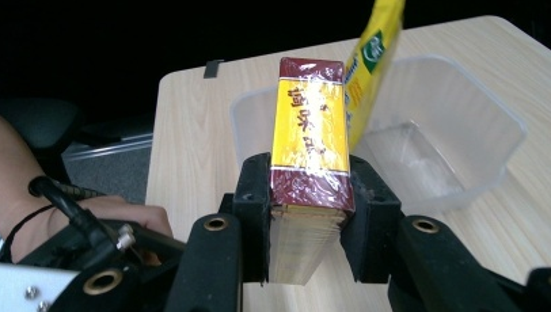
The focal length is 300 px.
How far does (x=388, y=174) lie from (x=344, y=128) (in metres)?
0.26

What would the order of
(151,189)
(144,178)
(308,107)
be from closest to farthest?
(308,107), (151,189), (144,178)

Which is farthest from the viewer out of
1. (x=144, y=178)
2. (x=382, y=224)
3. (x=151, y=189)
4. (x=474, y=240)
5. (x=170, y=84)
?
(x=144, y=178)

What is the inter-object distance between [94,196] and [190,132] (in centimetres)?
18.2

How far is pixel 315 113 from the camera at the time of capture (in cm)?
9.4

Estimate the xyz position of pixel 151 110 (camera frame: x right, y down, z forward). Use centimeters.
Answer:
(-47.4, -17.4, 112.2)

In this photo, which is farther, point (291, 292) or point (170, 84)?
point (170, 84)

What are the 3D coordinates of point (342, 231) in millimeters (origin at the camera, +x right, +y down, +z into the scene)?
(20, 22, 88)

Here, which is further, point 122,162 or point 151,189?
point 122,162

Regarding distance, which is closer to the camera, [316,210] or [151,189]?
[316,210]

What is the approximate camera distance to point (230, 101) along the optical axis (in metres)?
0.44

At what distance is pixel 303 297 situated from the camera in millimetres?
259

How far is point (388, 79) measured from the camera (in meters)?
0.32

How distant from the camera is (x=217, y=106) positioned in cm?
43.2

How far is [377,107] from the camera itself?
1.142ft

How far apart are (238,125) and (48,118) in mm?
253

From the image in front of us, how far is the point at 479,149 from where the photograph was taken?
0.29 metres

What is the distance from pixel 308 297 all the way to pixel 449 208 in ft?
0.53

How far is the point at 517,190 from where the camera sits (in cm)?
30.5

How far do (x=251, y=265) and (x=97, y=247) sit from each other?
0.10 m

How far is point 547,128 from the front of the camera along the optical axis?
1.157ft

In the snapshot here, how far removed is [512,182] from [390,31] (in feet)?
0.79

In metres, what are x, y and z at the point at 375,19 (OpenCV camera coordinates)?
(0.074, -0.101, 0.217)
